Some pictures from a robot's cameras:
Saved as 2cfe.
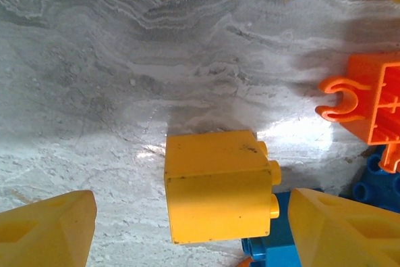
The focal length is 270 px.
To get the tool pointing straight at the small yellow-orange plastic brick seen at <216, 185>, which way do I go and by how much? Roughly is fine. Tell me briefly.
You'd go 1 cm right and 1 cm up.
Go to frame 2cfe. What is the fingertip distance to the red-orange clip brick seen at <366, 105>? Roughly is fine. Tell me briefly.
Estimated at 7 cm.
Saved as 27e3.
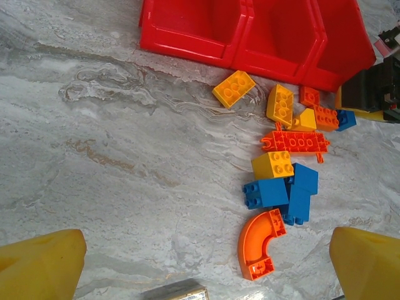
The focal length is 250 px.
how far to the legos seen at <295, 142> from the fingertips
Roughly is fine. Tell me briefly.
29 cm away.
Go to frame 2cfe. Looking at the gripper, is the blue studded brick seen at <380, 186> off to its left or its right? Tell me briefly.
Right, judging by the image.
